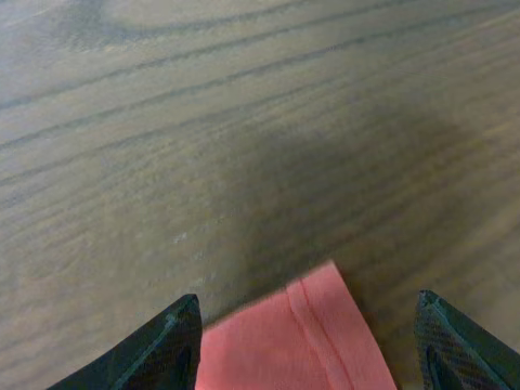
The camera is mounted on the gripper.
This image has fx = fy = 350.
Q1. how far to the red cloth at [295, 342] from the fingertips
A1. Around 0.025 meters

